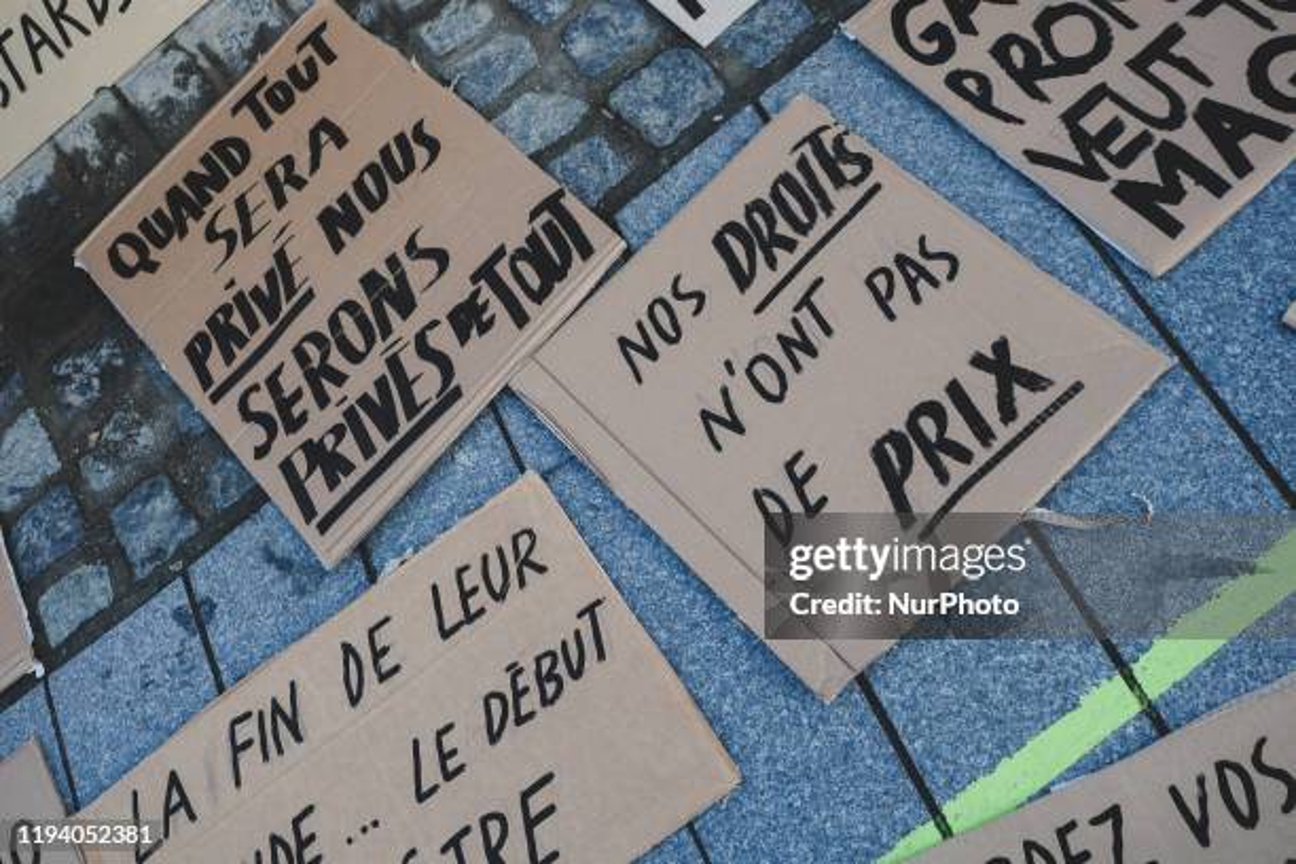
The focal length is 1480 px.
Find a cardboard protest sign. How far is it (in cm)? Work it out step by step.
Pixel: (824, 367)
Endpoints: (519, 392), (1148, 348)
Size in pixels = √((1148 - 519)² + (392 - 348)²) = 631 px
True size ≈ 62.0 cm
Depth = focal length × true size / size in pixels = 1480 × 62.0 / 631 = 145.4 cm
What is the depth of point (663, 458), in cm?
147.4
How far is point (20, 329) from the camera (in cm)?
188.5
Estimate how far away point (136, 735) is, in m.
1.614
